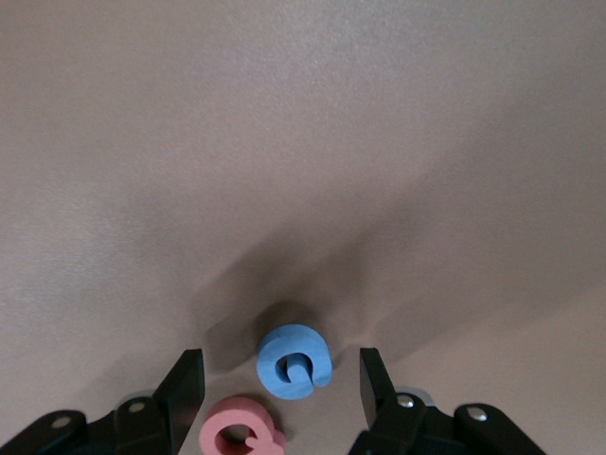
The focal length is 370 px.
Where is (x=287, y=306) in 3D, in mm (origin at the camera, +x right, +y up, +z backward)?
(-8, -33, -155)

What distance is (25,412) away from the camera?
6.39 inches

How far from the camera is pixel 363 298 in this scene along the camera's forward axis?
0.155 m

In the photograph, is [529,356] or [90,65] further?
[529,356]

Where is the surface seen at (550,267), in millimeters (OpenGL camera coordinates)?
(105, -17, -155)

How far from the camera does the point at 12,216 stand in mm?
142

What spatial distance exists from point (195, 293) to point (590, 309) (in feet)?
0.565

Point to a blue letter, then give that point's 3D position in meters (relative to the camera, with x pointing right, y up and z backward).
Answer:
(295, 359), at (-0.004, -0.054, -0.150)

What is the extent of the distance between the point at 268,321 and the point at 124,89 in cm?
10.6

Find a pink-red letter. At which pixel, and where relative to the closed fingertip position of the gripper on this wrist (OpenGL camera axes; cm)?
(242, 430), offset (-1.8, -3.3, -0.4)

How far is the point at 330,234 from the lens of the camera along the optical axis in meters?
0.149

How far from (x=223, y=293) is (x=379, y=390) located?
7.2cm

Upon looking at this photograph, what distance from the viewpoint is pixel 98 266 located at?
148mm

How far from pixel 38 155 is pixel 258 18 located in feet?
0.317

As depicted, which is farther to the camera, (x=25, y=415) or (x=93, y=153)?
(x=25, y=415)

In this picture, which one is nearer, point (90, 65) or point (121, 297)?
point (90, 65)

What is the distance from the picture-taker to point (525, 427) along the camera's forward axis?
0.174 metres

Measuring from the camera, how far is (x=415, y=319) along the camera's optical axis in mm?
159

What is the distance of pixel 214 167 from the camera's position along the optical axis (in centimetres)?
14.1
